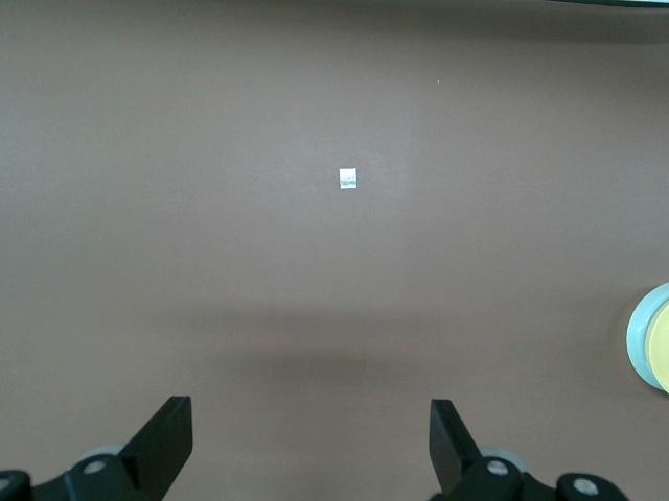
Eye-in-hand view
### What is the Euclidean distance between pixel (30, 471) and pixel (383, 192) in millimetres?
686 millimeters

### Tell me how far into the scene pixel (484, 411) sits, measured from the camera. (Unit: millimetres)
628 millimeters

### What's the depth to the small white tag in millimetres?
602 millimeters

